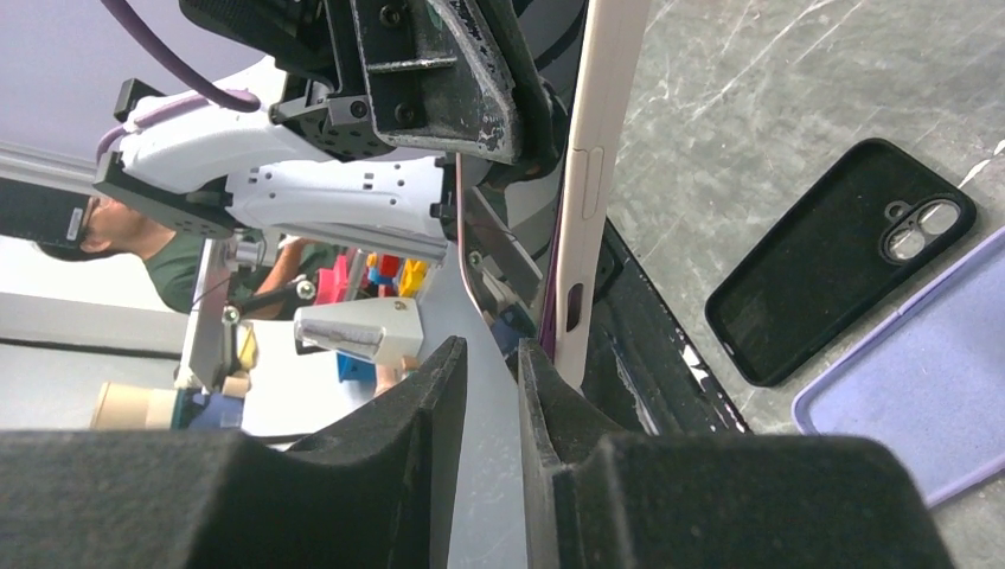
Operator: Give your best guess for how wide the black case at (818, 273) is. (Unit: centimetres)
Robot: Just about 7.6 cm.
Operator: How far away does the black case at (818, 273) sit from the point where this was shot in centimetres?
Robot: Close to 30.5 cm.
